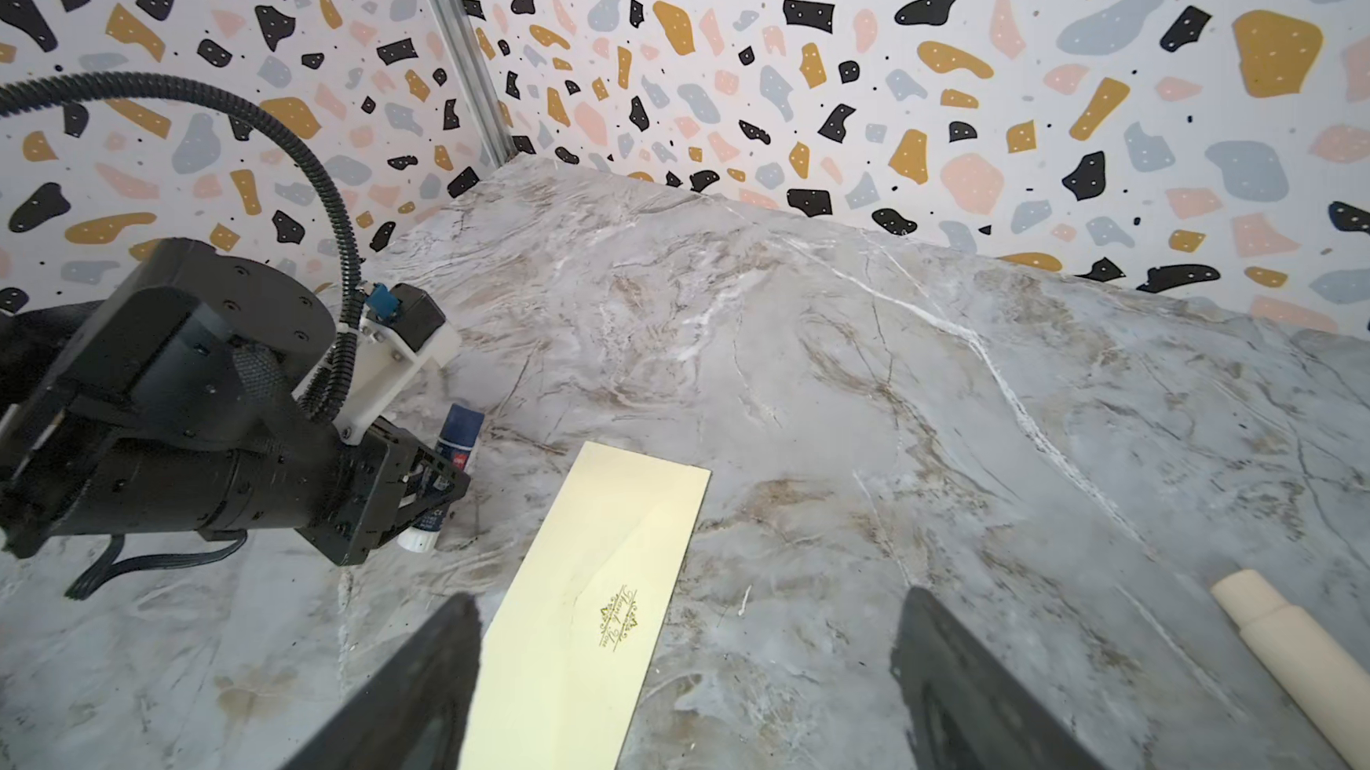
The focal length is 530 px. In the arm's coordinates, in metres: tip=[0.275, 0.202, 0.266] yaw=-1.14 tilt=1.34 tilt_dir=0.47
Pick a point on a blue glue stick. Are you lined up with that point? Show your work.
Blue glue stick: at (455, 436)
Going straight down, the gripper lands: below the picture
Gap right in the picture ≈ -0.197 m
Gap up in the picture ≈ 0.206 m
Picture right, in the arm's axes = (cos(yaw), sin(yaw)) = (cos(-1.14), sin(-1.14)) = (0.418, -0.909)
Picture up, in the arm's axes = (-sin(yaw), cos(yaw)) = (0.909, 0.418)
Move = gap right × picture right + gap up × picture up = -0.197 × (0.418, -0.909) + 0.206 × (0.909, 0.418) = (0.105, 0.265) m
Target = tip + move = (0.275, 0.202) + (0.105, 0.265) = (0.380, 0.467) m
Distance to move = √(0.105² + 0.265²) = 0.285 m
Lined up (within 0.02 m)? 0.285 ≥ 0.02, so no
